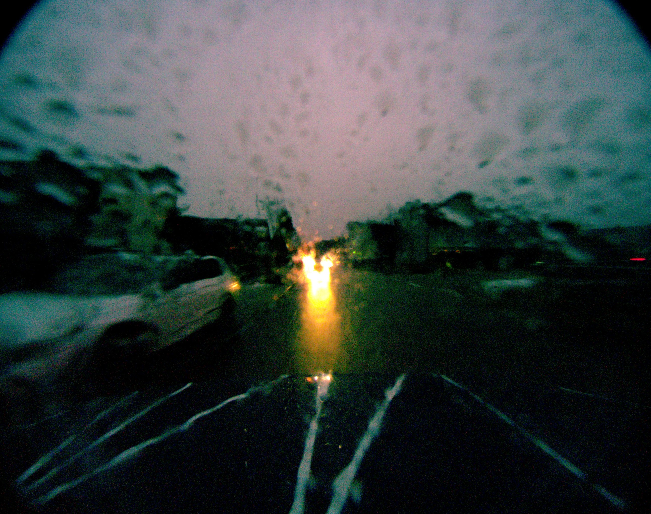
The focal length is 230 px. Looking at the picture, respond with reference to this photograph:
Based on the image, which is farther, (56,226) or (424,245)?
(424,245)

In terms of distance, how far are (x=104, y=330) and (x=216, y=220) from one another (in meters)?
39.8

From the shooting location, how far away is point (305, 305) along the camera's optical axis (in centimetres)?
807

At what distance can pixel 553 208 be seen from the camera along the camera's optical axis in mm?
10798

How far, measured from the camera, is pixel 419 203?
38009mm

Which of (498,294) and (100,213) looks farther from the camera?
(100,213)

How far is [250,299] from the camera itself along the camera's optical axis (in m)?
9.15

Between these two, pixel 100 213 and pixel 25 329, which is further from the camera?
pixel 100 213

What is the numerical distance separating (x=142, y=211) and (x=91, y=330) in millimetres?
25907

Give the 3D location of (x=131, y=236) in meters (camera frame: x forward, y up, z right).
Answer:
(13.34, 1.32, -11.39)

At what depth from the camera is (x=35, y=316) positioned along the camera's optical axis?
2.42m

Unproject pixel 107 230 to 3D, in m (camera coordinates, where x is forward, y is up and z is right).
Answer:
(12.16, 1.56, -11.68)

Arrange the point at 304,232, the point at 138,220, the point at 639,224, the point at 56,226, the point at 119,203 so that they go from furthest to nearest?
1. the point at 639,224
2. the point at 304,232
3. the point at 138,220
4. the point at 119,203
5. the point at 56,226

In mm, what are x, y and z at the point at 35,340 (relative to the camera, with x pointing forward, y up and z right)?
(2041, -726, -2601)

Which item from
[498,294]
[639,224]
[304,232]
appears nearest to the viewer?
[498,294]

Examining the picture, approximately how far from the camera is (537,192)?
11044mm

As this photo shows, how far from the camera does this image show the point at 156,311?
3119 millimetres

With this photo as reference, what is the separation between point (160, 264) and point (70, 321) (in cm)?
131

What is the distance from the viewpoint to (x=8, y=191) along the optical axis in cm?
854

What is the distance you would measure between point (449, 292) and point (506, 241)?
35.9 m

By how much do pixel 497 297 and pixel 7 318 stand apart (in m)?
10.2

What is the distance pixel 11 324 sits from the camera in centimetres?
225

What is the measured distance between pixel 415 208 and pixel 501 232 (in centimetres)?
1390
